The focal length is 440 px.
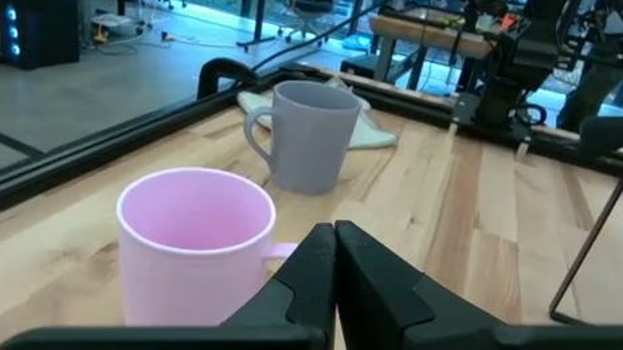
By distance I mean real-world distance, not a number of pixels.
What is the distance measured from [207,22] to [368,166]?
473.7 centimetres

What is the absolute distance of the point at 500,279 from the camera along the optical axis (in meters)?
0.385

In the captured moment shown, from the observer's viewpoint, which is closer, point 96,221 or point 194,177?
point 194,177

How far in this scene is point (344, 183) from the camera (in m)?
0.491

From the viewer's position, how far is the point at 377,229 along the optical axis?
420 mm

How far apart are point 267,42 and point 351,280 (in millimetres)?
4598

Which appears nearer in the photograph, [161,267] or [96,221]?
[161,267]

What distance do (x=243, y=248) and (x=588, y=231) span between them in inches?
17.30

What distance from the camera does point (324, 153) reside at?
0.427 m

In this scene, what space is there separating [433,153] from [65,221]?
1.521 ft

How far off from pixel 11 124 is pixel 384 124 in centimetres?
220.6

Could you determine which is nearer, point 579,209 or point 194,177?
point 194,177

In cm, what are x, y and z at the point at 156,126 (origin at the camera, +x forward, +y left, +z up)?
(50.5, 18.4, 5.7)

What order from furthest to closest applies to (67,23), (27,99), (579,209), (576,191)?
(67,23)
(27,99)
(576,191)
(579,209)

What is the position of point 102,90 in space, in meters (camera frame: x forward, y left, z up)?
(2.747, 1.358, 0.550)

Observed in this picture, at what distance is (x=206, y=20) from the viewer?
4828mm

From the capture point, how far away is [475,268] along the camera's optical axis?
0.393 metres

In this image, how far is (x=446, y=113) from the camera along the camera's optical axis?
29.56 inches

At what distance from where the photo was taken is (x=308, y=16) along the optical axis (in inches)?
174.01

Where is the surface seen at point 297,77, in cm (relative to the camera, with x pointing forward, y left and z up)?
(79.4, 2.7, 18.0)

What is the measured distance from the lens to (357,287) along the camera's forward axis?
8.1cm

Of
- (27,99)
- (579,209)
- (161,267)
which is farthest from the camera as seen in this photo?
(27,99)

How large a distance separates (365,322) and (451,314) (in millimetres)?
19
